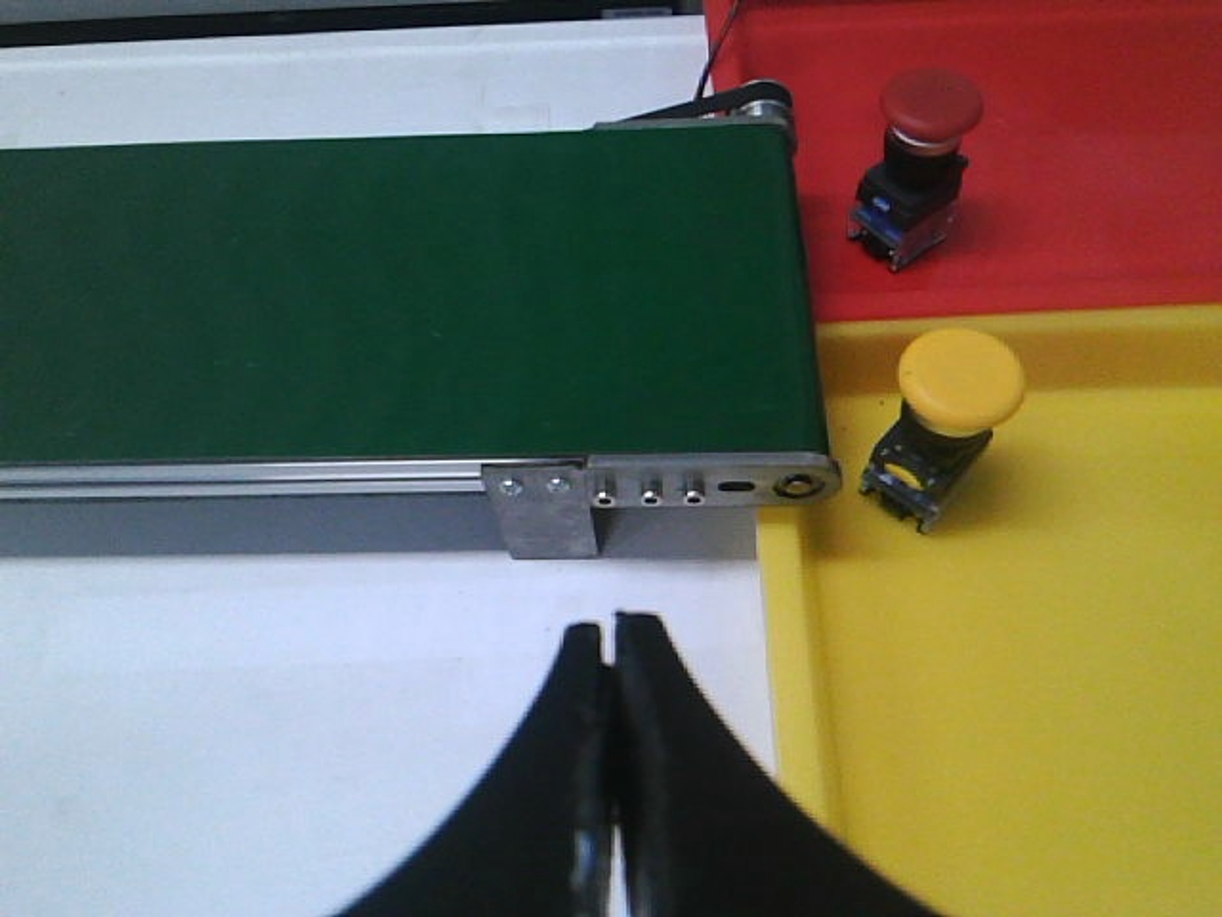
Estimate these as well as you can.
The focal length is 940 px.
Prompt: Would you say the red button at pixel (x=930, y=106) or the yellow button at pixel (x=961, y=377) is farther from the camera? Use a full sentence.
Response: Seen from the camera, of the red button at pixel (x=930, y=106) and the yellow button at pixel (x=961, y=377) the further one is the red button.

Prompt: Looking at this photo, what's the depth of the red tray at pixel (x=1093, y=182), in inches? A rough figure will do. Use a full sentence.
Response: The camera is separated from the red tray at pixel (x=1093, y=182) by 17 inches.

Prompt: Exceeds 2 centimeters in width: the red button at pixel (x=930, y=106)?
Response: yes

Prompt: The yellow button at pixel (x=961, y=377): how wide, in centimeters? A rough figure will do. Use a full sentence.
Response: The width of the yellow button at pixel (x=961, y=377) is 4 centimeters.

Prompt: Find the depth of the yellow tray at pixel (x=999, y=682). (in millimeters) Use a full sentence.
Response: The range from the camera to the yellow tray at pixel (x=999, y=682) is 320 millimeters.

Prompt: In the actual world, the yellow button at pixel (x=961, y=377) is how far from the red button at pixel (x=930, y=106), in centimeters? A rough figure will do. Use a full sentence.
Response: The yellow button at pixel (x=961, y=377) and the red button at pixel (x=930, y=106) sit about 13 centimeters from each other.

